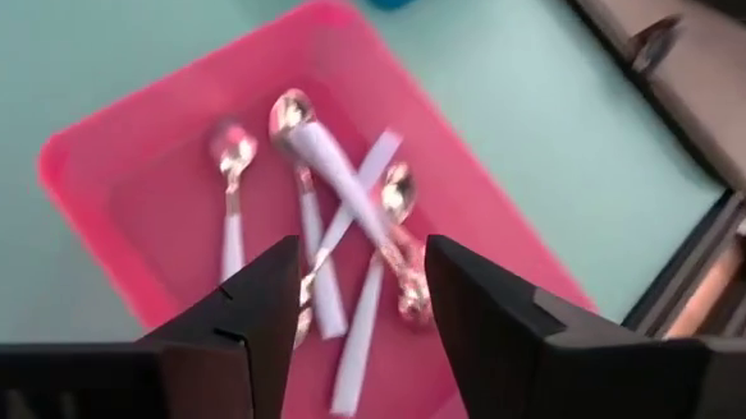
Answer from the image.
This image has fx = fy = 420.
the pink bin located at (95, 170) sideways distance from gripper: Left 14cm
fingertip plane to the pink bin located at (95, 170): 12cm
